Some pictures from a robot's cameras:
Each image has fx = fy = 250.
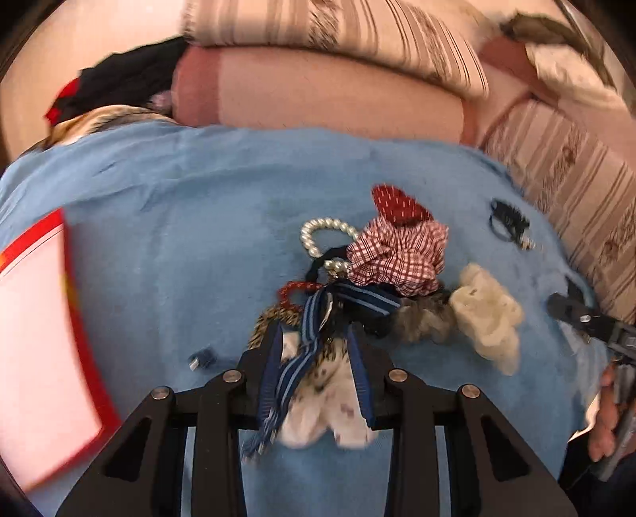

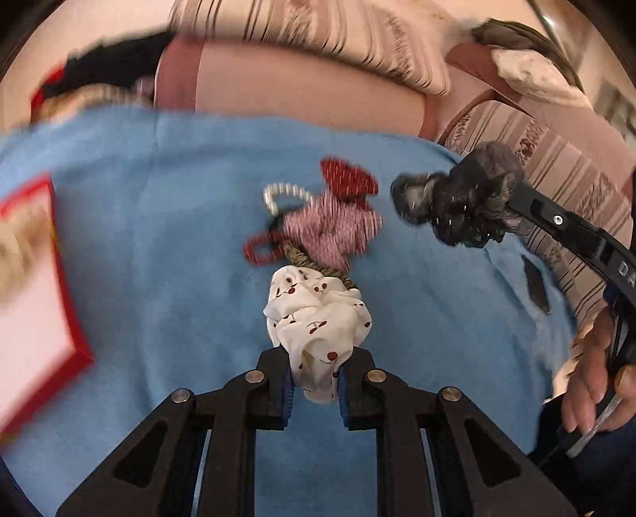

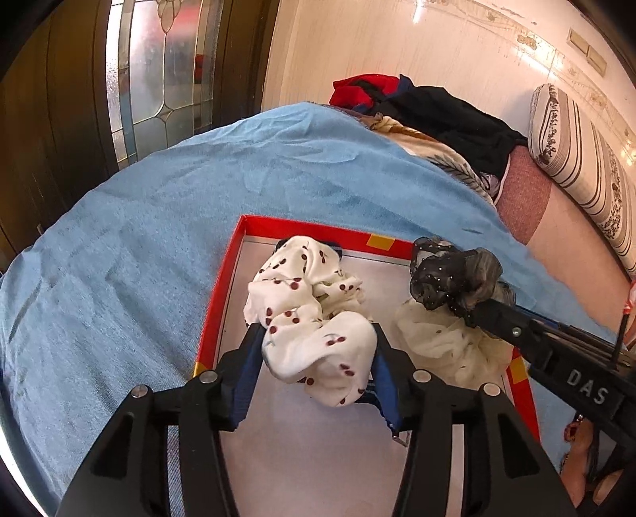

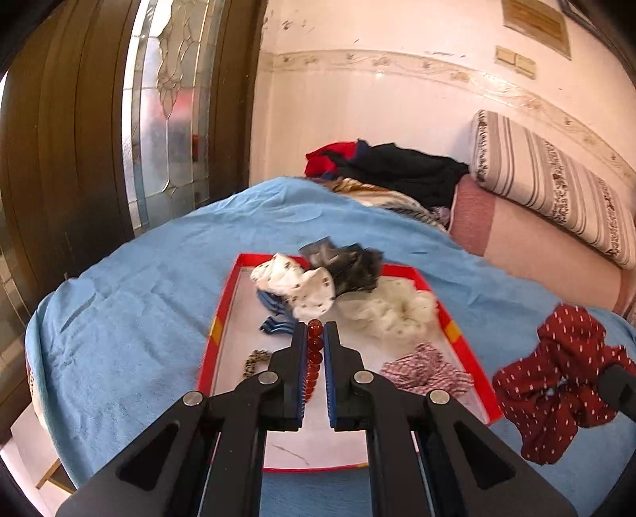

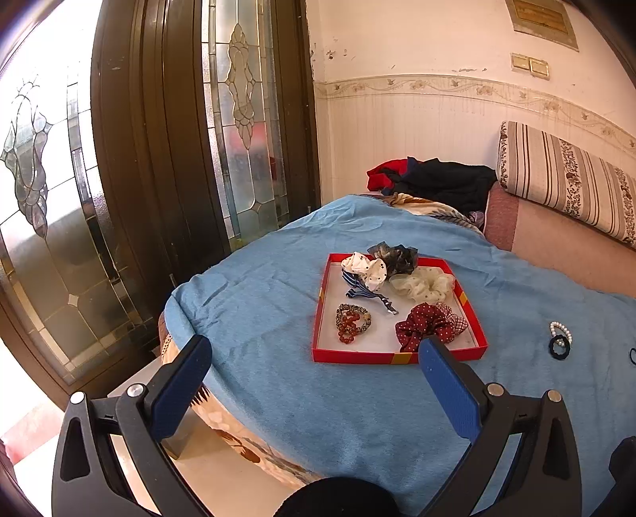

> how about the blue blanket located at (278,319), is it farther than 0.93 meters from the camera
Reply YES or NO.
NO
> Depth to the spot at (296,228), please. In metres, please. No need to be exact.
Roughly 0.71 meters from the viewpoint.
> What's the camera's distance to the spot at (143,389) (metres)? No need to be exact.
Somewhere near 0.06 meters.
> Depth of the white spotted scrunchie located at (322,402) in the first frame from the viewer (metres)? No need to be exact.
Depth: 0.12 meters.
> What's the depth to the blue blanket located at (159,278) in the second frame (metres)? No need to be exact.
It's about 0.16 meters away.
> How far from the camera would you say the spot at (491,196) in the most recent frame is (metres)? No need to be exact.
It's 0.65 meters away.
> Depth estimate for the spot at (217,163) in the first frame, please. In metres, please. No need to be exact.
Approximately 0.29 meters.
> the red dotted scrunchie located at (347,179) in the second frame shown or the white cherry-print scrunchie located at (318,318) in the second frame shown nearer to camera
The white cherry-print scrunchie, it seems.
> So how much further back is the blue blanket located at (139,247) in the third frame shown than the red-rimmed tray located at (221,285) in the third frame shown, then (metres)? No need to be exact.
The gap is 0.02 meters.
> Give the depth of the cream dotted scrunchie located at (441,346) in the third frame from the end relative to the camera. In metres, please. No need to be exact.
Close to 0.14 meters.
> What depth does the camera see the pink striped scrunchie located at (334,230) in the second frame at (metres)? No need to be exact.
Estimated at 0.22 meters.
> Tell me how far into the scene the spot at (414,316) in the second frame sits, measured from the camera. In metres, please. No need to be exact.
It's roughly 0.22 meters from the lens.
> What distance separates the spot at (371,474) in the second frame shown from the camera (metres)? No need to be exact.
The spot at (371,474) in the second frame shown sits about 0.12 meters away.
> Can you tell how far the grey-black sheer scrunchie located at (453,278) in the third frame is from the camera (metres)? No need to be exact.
It's roughly 0.13 meters from the lens.
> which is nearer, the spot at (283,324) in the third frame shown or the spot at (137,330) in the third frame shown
Closer: the spot at (283,324) in the third frame shown
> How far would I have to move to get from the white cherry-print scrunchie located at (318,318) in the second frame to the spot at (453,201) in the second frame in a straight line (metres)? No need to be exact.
Roughly 0.09 meters in a straight line.
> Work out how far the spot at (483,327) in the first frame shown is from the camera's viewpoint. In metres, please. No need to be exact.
Depth: 0.15 meters.
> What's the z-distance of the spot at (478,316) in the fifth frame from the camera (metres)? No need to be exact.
Maybe 0.37 meters.
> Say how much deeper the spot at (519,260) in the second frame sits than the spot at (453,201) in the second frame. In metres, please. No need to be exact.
Roughly 0.28 meters.
